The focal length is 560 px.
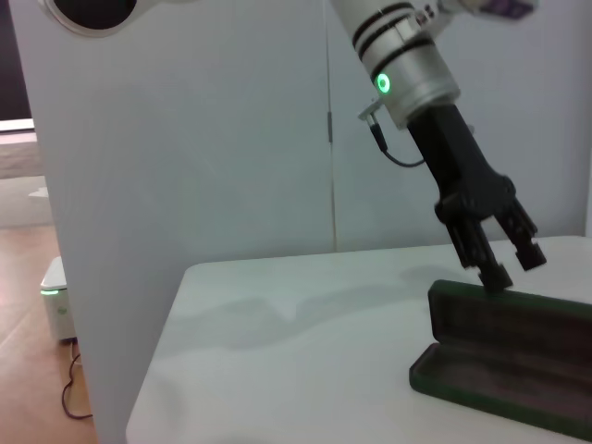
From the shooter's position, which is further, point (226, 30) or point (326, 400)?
point (226, 30)

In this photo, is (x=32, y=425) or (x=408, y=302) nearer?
(x=408, y=302)

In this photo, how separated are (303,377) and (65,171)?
0.463 meters

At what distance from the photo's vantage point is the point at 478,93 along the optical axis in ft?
2.575

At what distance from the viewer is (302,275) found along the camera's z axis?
73.1 cm

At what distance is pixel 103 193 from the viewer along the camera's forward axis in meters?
0.782

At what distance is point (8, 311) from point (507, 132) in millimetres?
2238

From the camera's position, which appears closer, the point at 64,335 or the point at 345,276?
the point at 345,276

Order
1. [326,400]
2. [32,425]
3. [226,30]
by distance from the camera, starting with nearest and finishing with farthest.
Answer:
[326,400]
[226,30]
[32,425]

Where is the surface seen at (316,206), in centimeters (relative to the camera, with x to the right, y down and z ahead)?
(2.1, -2.4, 80.9)

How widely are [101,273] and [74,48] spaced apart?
0.312 meters

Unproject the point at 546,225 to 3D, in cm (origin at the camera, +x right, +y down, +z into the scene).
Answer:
(36.8, 0.2, 85.2)

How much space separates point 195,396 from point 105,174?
394 millimetres

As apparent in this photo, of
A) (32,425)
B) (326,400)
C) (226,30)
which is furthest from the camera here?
(32,425)

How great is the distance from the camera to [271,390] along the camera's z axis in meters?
0.497

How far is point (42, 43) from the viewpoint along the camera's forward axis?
71.5 cm

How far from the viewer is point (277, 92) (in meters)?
0.755

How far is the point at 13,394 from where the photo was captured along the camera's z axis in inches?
71.52

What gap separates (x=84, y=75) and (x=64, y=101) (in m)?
0.044

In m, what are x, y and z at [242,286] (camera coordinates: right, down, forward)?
(-0.075, 0.079, 0.707)

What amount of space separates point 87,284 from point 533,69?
704 mm

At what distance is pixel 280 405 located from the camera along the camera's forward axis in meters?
0.479

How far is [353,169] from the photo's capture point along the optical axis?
2.614 feet
